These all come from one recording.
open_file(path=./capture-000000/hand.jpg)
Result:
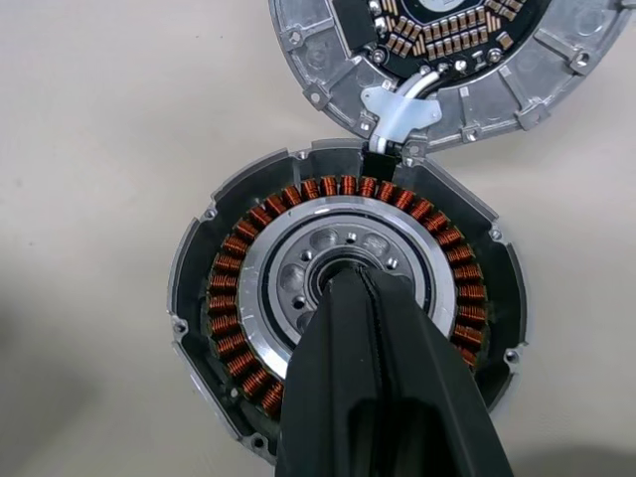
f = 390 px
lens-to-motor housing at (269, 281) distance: 108 millimetres
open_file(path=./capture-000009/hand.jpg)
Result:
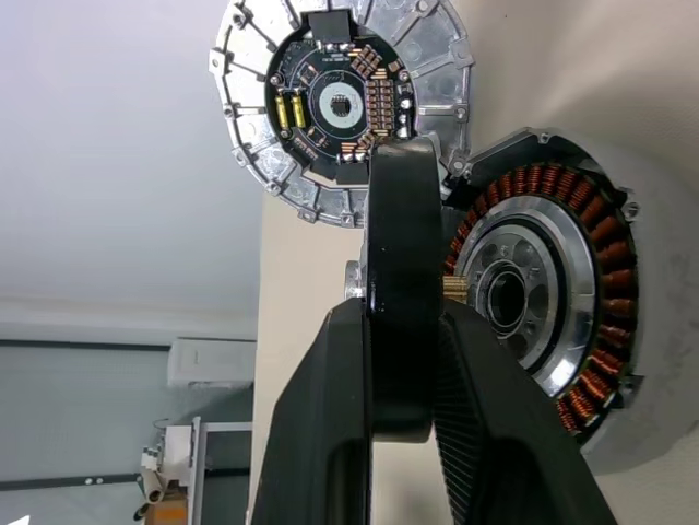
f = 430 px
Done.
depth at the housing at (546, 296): 115 millimetres
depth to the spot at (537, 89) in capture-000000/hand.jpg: 112 millimetres
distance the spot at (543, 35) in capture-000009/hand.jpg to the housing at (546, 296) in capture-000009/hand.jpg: 112 millimetres
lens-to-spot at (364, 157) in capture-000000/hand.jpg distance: 119 millimetres
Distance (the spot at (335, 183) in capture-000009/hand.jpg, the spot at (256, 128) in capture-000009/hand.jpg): 36 millimetres
